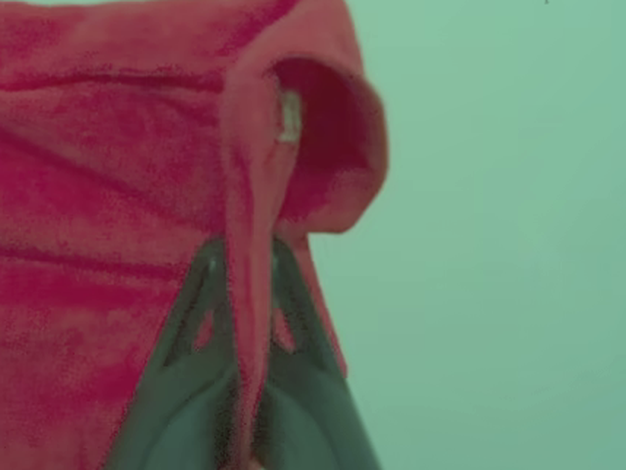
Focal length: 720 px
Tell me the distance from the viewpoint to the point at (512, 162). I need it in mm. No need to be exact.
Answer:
Approximately 442 mm
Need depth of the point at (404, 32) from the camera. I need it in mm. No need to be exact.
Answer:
Approximately 407 mm
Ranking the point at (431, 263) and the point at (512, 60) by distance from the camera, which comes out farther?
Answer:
The point at (431, 263)
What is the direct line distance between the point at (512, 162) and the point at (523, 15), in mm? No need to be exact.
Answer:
Approximately 89 mm
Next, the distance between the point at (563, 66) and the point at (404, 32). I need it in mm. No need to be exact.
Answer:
Approximately 90 mm
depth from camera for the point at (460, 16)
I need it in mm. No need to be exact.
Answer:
Approximately 400 mm
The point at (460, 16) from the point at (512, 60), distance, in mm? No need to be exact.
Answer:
Approximately 39 mm
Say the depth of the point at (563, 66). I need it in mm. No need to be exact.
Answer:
Approximately 411 mm
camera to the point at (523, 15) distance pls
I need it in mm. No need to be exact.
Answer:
Approximately 399 mm
